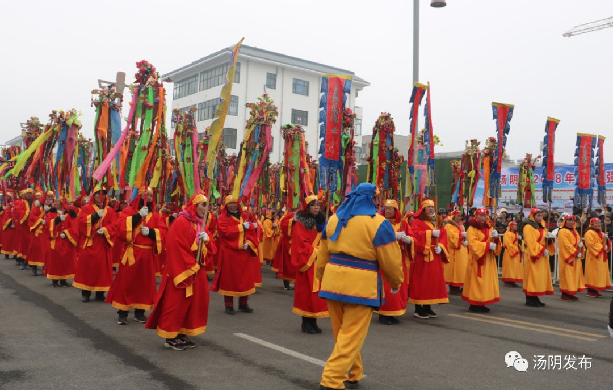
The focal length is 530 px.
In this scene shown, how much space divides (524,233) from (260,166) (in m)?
5.22

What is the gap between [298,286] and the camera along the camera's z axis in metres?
7.20

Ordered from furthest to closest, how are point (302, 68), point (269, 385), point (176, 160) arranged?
point (302, 68), point (176, 160), point (269, 385)

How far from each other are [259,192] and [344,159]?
196 inches

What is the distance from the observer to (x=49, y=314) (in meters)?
7.80

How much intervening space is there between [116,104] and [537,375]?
7.12 meters

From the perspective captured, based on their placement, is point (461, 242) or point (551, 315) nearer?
point (551, 315)

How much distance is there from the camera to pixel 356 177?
9.34 metres

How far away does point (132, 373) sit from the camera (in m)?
5.07

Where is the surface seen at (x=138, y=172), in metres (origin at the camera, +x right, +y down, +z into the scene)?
(-2.45, -0.32, 7.77)

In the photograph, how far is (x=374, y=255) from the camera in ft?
15.3

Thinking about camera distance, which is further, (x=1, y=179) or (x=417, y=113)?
(x=1, y=179)

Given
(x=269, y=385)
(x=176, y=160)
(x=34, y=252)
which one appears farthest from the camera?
(x=34, y=252)

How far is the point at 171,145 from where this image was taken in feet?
72.4

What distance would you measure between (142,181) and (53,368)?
124 inches

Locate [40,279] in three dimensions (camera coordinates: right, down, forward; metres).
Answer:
(-5.97, 1.88, 11.91)

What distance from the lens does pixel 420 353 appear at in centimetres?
610

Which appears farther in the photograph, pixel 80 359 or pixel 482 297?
pixel 482 297

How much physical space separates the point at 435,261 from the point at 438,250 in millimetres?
223

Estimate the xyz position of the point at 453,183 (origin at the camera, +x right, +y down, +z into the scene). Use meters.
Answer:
(3.44, -0.28, 12.47)

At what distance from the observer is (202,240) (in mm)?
6176

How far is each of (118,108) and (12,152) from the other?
9.87 metres

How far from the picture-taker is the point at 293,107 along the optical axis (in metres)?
40.7
